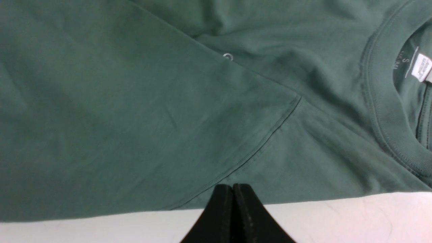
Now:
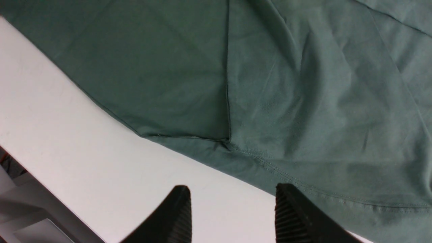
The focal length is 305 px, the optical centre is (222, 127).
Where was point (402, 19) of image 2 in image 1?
out of view
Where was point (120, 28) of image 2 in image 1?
out of view
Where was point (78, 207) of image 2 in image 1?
out of view
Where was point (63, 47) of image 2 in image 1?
out of view
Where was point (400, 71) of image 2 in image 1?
out of view
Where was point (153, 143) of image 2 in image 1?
out of view
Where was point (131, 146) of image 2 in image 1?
out of view
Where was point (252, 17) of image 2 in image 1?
out of view
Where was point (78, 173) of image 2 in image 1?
out of view
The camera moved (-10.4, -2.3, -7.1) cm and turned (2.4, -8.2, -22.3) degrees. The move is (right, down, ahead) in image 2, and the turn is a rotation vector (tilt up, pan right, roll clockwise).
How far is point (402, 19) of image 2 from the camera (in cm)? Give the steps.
Same point in image 1: out of view, so can't triangulate
Depth by eye ≈ 34.0 cm
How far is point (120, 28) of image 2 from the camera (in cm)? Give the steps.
Same point in image 1: out of view, so can't triangulate
Depth by eye ≈ 36.1 cm
